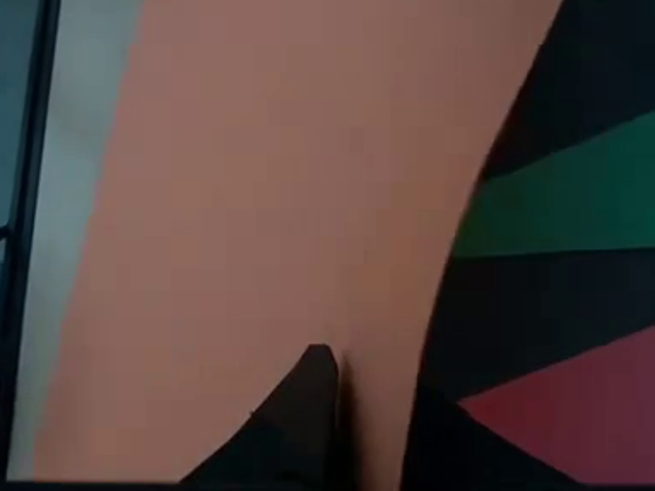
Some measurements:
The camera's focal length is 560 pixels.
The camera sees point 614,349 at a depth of 149mm.
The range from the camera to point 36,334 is 239mm.
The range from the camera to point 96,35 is 301mm.
